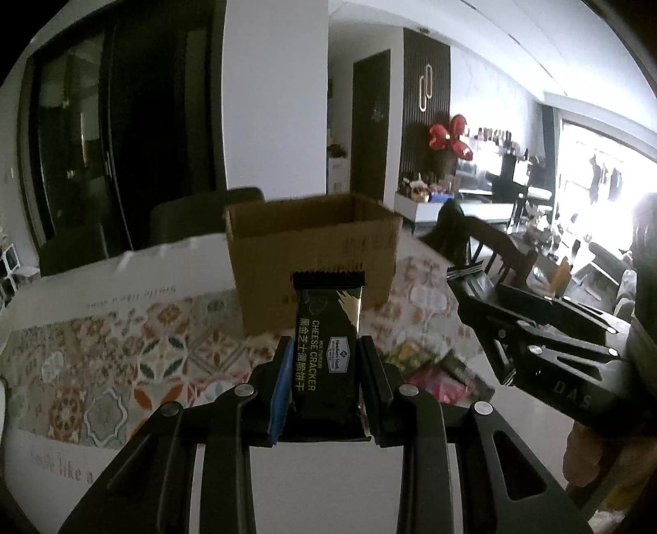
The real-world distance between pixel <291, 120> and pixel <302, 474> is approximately 148.1 centimeters.
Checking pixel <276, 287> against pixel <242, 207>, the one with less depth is pixel <276, 287>.
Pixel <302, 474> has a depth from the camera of 19.0 centimeters.
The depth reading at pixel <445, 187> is 238.2 centimeters.
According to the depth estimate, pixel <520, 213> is 291.2 centimeters from the camera.
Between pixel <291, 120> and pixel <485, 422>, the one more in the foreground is pixel <485, 422>.
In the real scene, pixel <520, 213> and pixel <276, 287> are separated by 411.8 centimeters, point to point.
